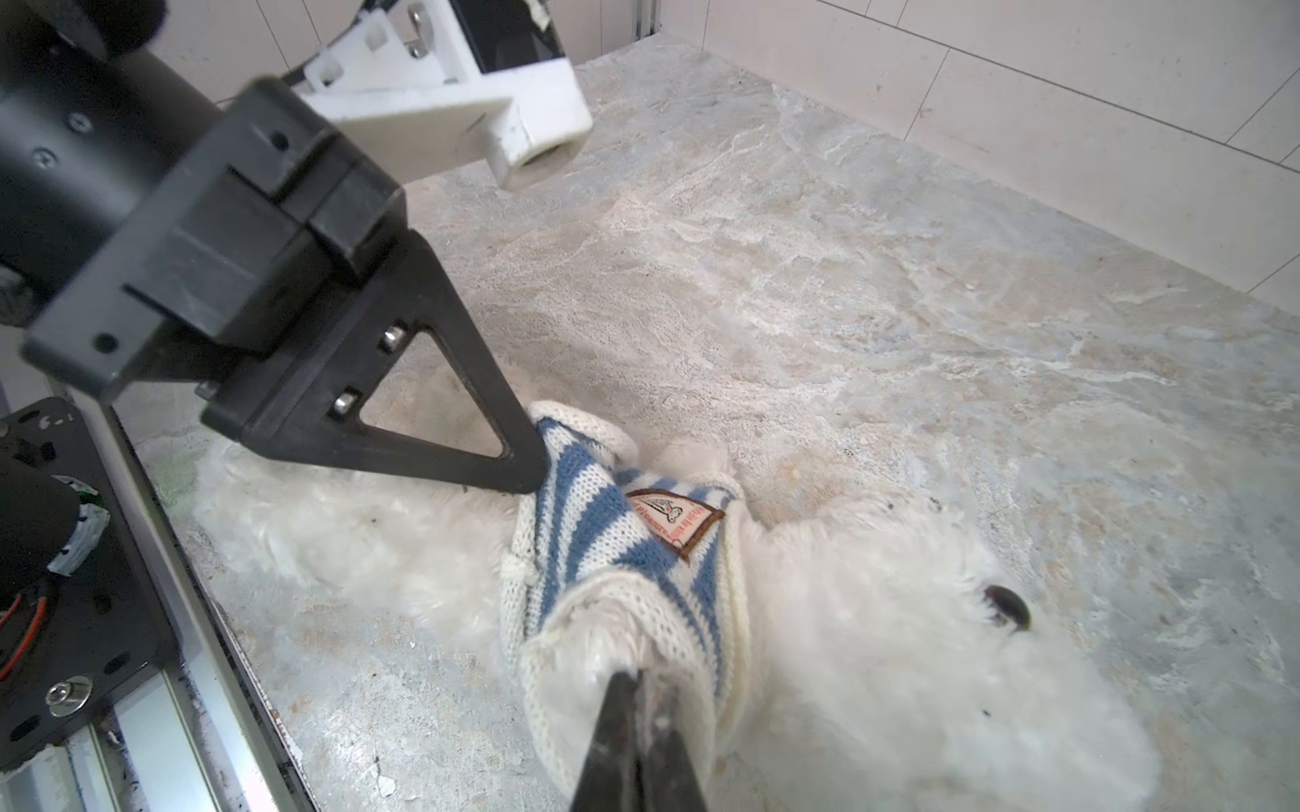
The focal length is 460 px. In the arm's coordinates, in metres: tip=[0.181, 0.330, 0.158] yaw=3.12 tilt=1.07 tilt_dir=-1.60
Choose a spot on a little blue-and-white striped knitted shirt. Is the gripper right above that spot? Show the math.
Little blue-and-white striped knitted shirt: at (625, 534)
Where the gripper would land: (619, 743)
Offset right in the picture ≈ 0.001 m
Offset up in the picture ≈ 0.041 m
Picture right, in the arm's axes = (cos(yaw), sin(yaw)) = (cos(3.12), sin(3.12)) = (-1.000, 0.022)
Picture up, in the arm's axes = (-sin(yaw), cos(yaw)) = (-0.022, -1.000)
Move = offset right · picture right + offset up · picture up = 0.001 · (-1.000, 0.022) + 0.041 · (-0.022, -1.000) = (-0.002, -0.041) m
Target = tip + move = (0.181, 0.330) + (-0.002, -0.041) = (0.179, 0.289) m
Length of the move = √((-0.002)² + (-0.041)²) = 0.041 m
Lined up (within 0.02 m)? 0.041 ≥ 0.02, so no
